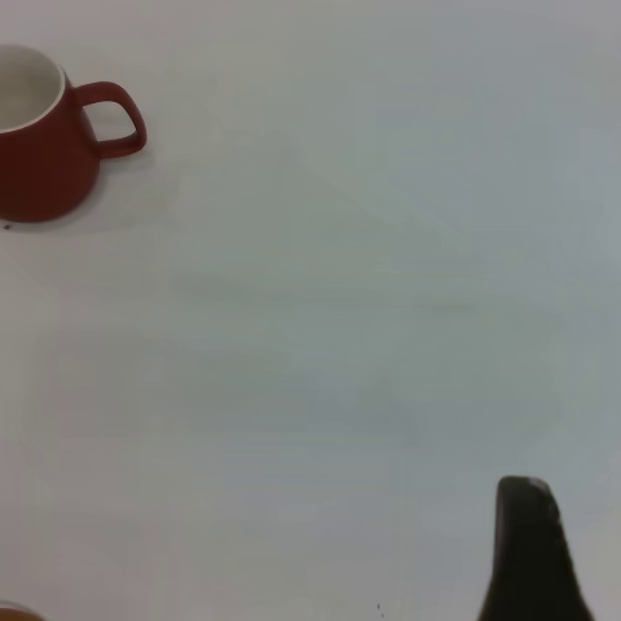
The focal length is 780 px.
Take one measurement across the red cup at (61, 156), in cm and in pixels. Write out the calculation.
Physical size ≈ 10.3 cm
Edges: (61, 67), (61, 216)
Size in pixels = 216 − 67 = 149 px
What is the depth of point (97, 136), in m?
0.58
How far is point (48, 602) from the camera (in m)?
0.42
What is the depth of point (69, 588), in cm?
43.0
